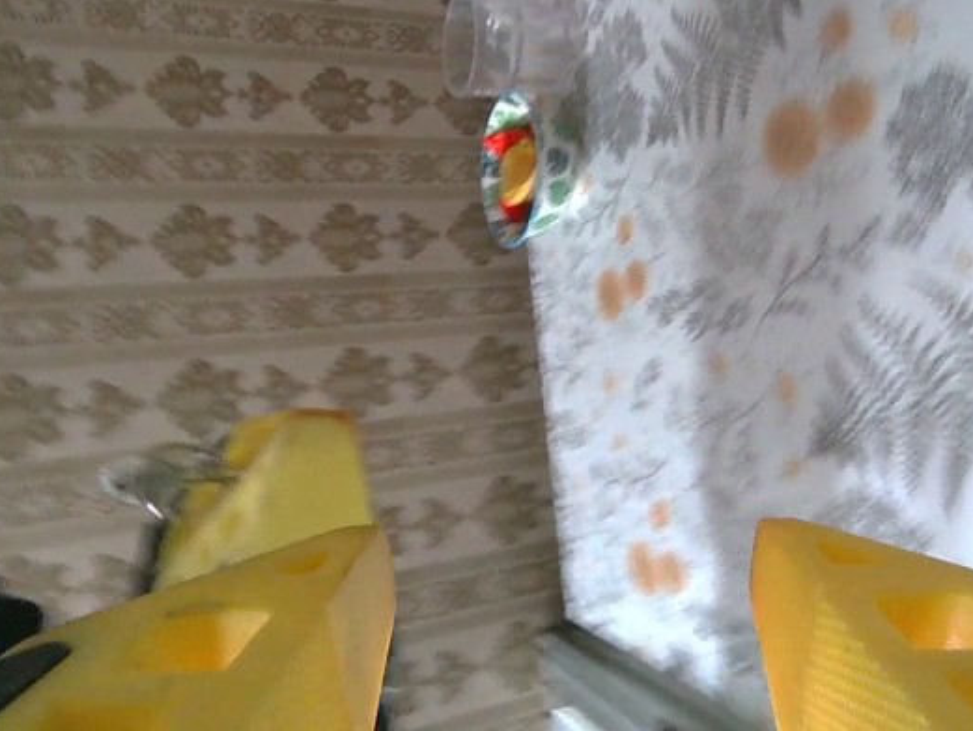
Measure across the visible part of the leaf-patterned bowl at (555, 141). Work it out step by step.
Actual size ~ 11.0 cm
Opposite edges: (518, 245), (537, 110)
Size in pixels = sqrt((537 - 518)**2 + (245 - 110)**2) = 136 px
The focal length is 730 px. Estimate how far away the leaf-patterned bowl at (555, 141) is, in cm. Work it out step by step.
Distance from the camera = focal length * actual size / size in pixels = 730 * 11.0 / 136 = 59.0 cm
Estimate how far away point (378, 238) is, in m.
0.724
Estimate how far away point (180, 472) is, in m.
0.184
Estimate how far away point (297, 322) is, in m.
0.680
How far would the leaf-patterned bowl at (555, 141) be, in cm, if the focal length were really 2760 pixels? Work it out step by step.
Distance from the camera = focal length * actual size / size in pixels = 2760 * 11.0 / 136 = 223.2 cm
